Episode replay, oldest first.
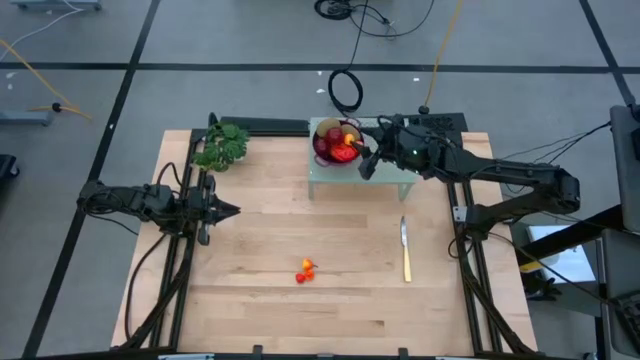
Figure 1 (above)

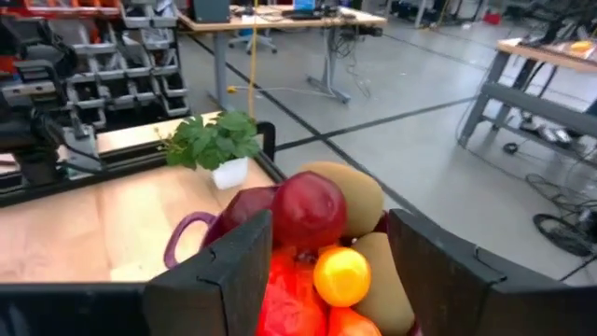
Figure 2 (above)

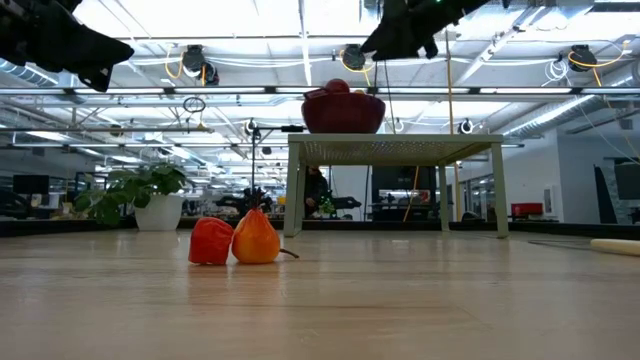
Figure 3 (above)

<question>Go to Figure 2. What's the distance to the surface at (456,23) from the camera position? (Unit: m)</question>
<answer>Around 5.68 m</answer>
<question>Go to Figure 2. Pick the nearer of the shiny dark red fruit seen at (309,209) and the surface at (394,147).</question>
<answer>The shiny dark red fruit seen at (309,209)</answer>
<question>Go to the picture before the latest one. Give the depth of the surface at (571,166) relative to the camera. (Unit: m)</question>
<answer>Around 2.43 m</answer>
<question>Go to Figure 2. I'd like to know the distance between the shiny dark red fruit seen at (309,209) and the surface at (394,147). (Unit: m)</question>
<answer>Around 2.39 m</answer>
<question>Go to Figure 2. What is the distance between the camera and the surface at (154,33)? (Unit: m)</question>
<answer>Around 1.88 m</answer>
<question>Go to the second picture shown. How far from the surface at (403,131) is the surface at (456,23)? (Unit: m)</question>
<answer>Around 4.36 m</answer>
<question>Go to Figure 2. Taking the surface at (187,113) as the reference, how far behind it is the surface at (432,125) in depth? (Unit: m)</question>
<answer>Around 0.53 m</answer>
